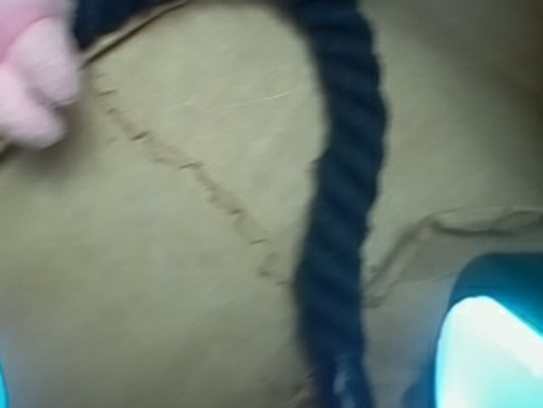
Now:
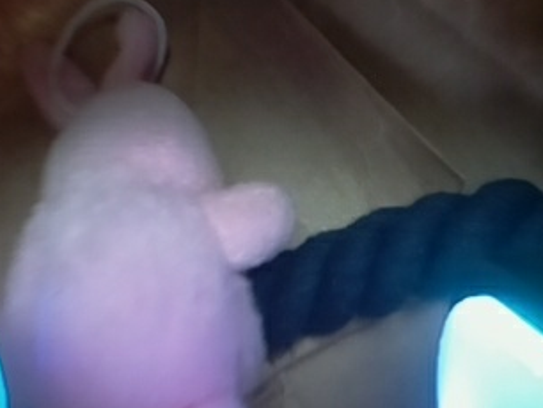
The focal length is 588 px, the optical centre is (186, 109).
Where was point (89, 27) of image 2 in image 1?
out of view
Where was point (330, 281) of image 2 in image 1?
out of view
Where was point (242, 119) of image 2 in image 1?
out of view
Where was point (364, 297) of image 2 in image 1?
out of view
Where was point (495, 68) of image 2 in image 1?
out of view
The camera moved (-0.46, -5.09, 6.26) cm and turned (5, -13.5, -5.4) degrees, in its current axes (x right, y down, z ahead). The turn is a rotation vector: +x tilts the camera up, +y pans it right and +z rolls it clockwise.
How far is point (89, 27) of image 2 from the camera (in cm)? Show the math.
Match in image 1: out of view, so can't triangulate
Estimated depth ≈ 13.9 cm
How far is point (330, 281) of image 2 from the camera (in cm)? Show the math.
Match in image 1: out of view, so can't triangulate
Estimated depth ≈ 10.1 cm
